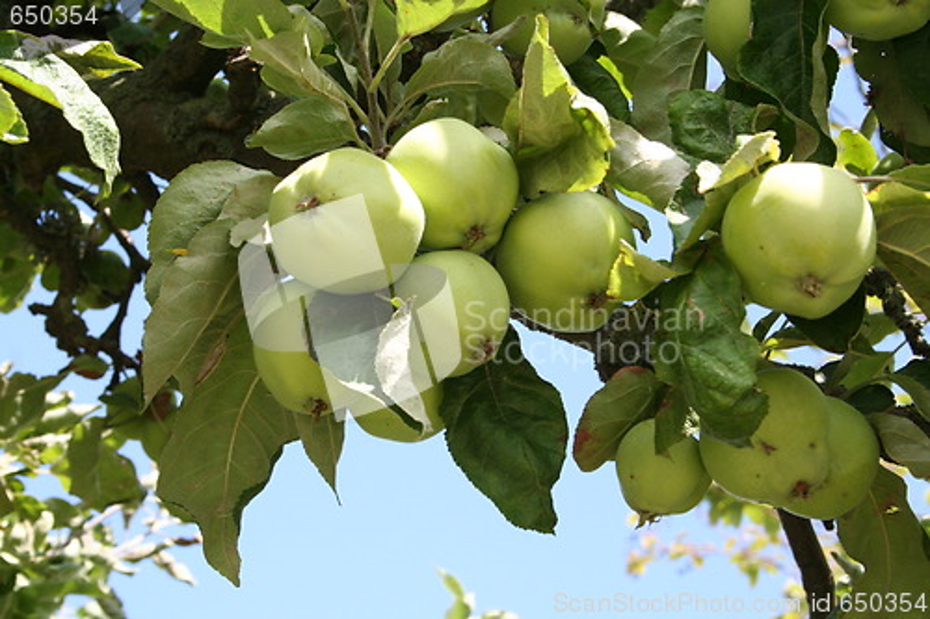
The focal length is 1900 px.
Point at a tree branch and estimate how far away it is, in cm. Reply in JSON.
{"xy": [810, 562], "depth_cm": 105.9}
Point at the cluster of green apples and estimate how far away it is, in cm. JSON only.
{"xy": [425, 259], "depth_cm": 74.9}
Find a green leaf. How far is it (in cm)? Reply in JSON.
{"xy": [224, 450], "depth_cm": 86.2}
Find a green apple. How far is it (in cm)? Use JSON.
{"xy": [800, 238], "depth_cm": 72.4}
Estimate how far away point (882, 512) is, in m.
0.904
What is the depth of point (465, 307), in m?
0.728
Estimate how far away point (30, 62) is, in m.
0.845
